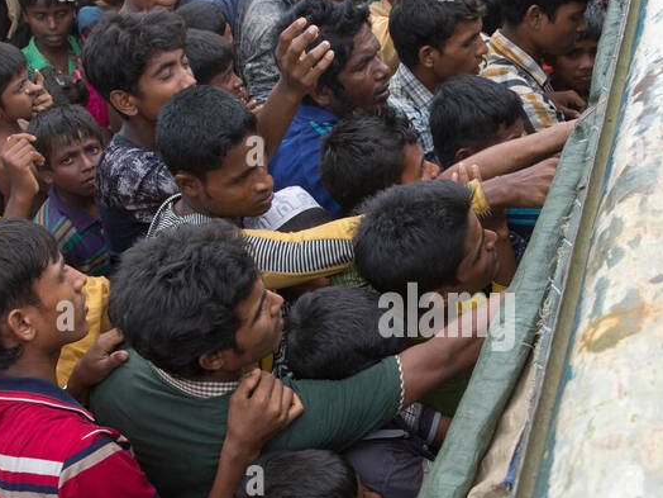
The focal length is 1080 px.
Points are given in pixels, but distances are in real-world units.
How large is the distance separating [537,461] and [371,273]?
1254 millimetres

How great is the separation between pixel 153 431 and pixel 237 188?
91 cm

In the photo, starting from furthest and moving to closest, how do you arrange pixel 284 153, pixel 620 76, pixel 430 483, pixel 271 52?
pixel 271 52, pixel 284 153, pixel 620 76, pixel 430 483

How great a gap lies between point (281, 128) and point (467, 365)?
4.71 feet

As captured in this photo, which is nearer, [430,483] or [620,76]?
[430,483]

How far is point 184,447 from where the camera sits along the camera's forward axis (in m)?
2.55

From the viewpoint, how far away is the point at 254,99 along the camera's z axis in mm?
4610

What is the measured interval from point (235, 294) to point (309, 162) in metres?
1.42

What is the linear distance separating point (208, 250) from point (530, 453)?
108 centimetres

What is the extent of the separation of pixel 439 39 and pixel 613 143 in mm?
1653

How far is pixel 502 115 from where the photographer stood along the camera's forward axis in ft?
11.5

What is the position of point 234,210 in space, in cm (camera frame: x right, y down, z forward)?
(-28, -11, 329)

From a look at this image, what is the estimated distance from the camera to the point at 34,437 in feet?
7.74

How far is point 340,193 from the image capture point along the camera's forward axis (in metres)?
3.45

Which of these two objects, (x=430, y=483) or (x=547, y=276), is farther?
(x=547, y=276)

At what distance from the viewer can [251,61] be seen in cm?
465

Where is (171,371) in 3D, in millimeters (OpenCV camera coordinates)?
(-367, 287, 2543)

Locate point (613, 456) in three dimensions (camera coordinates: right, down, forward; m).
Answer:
(0.38, 0.28, 1.43)

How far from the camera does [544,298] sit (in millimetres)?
2121

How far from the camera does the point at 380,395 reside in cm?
258

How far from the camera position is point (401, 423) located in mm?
2737

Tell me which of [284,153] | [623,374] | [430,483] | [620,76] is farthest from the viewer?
[284,153]
